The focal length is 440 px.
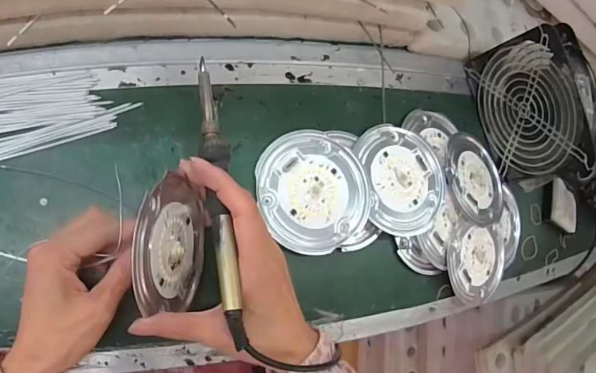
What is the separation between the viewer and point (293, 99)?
408mm

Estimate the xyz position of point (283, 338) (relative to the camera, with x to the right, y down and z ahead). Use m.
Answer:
(-0.007, 0.101, 0.285)

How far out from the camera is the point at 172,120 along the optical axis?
0.36 meters

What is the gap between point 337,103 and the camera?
16.90 inches

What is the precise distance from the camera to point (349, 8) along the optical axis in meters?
0.39

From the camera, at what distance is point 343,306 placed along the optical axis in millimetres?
393

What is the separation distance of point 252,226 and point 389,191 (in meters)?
0.19

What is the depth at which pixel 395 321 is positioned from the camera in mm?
413

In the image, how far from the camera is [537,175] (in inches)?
18.42

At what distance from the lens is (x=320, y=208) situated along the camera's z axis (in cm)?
38.7

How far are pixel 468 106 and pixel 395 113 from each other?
12.9 cm

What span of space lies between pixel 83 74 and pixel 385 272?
330 mm

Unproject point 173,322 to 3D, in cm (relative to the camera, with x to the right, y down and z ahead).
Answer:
(-7.3, 8.3, 25.0)

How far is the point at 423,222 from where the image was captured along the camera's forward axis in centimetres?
42.7

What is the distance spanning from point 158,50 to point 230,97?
76 millimetres

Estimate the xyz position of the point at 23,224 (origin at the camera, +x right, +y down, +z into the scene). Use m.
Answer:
(-0.210, 0.028, 0.291)
